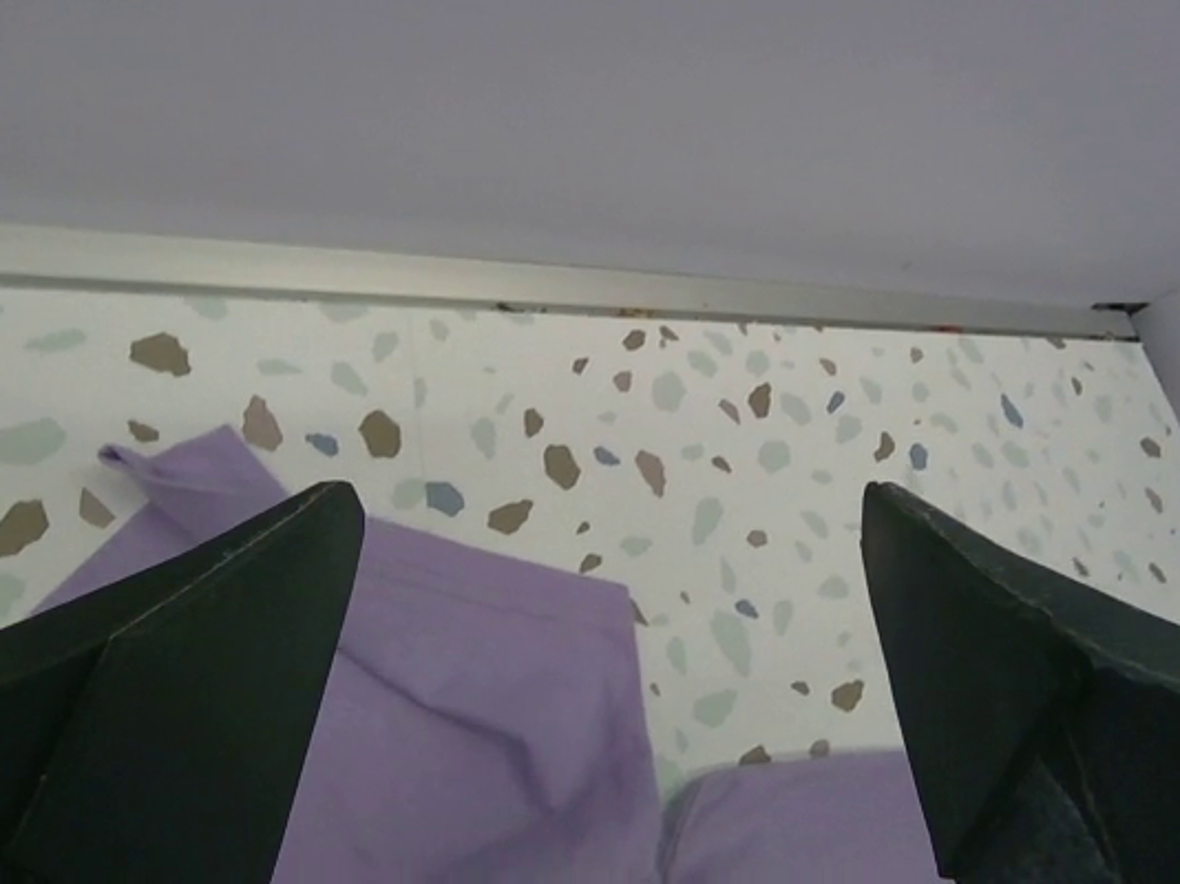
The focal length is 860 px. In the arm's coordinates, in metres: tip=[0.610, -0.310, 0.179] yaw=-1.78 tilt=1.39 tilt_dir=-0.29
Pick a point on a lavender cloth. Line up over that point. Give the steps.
Lavender cloth: pixel (480, 745)
Where the gripper would land: (397, 672)
Error right in the picture ≈ 0.031 m
Error up in the picture ≈ -0.021 m
Picture right, in the arm's axes = (cos(yaw), sin(yaw)) = (cos(-1.78), sin(-1.78)) = (-0.208, -0.978)
Picture up, in the arm's axes = (-sin(yaw), cos(yaw)) = (0.978, -0.208)
Move = error right × picture right + error up × picture up = 0.031 × (-0.208, -0.978) + (-0.021) × (0.978, -0.208) = (-0.027, -0.026) m
Target = tip + move = (0.610, -0.310) + (-0.027, -0.026) = (0.583, -0.336) m
Distance to move = √((-0.027)² + (-0.026)²) = 0.037 m
Already lined up (within 0.02 m)? 0.037 ≥ 0.02, so no
